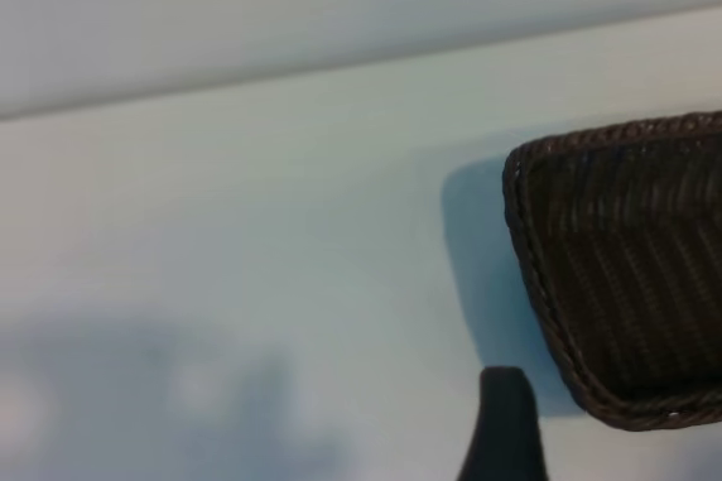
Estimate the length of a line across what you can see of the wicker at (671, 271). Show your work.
Physical span ≈ 19.9 cm
Edge pixels: (651, 120), (693, 424)
Apparent span = √((693 − 651)² + (424 − 120)²) = 307 px
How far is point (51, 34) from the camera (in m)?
0.459
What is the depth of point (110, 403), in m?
0.393
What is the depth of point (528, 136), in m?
0.508
